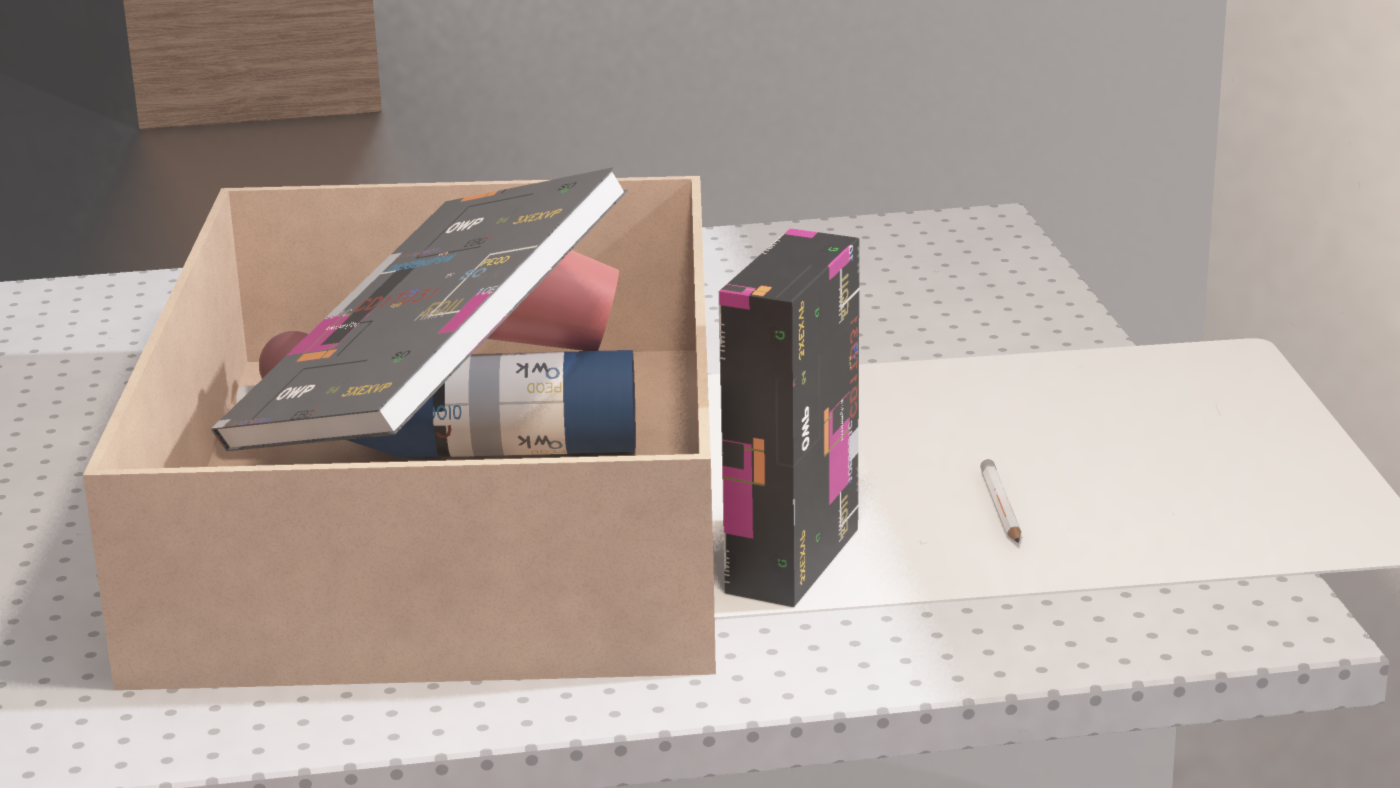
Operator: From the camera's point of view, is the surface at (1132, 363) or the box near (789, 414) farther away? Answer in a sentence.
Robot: Of the two, the box near (789, 414) and the surface at (1132, 363), the farther is the surface at (1132, 363).
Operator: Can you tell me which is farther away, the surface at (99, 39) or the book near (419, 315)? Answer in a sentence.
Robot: In this photo, of the surface at (99, 39) and the book near (419, 315), the more distant one is the surface at (99, 39).
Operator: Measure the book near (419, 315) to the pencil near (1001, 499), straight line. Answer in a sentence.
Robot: The 3D distance between the book near (419, 315) and the pencil near (1001, 499) comes to 1 foot.
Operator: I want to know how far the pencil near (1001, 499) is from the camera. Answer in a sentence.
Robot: The depth at the pencil near (1001, 499) is 4 feet.
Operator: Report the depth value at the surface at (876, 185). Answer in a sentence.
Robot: The distance from the camera to the surface at (876, 185) is 12 feet.
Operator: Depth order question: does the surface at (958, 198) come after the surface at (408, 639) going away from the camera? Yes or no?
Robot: yes
